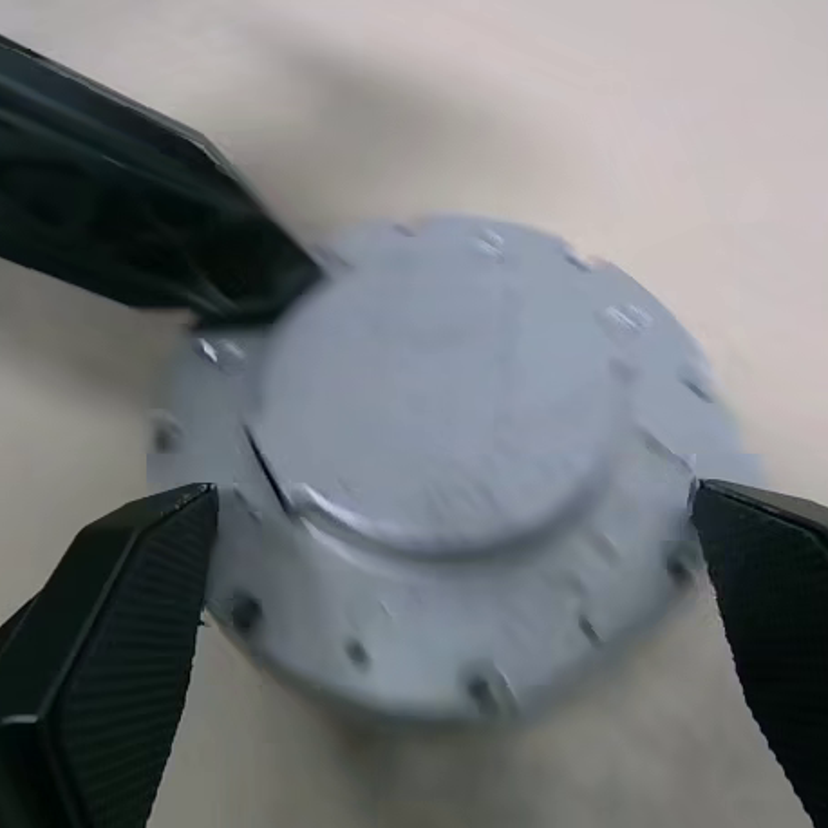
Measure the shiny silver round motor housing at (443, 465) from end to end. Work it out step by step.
Real size: about 7.4 cm
Edges: (319, 284), (585, 672)
Size in pixels = sqrt((585 - 319)^2 + (672 - 284)^2) = 470 px
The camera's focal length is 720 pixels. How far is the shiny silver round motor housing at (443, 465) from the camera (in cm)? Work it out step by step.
Depth = focal length * real size / size in pixels = 720 * 7.4 / 470 = 11.3 cm
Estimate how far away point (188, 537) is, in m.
0.087
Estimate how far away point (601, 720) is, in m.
0.118
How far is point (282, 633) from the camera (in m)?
0.092
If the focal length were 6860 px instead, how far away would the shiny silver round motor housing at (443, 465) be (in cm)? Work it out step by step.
Depth = focal length * real size / size in pixels = 6860 * 7.4 / 470 = 108.0 cm
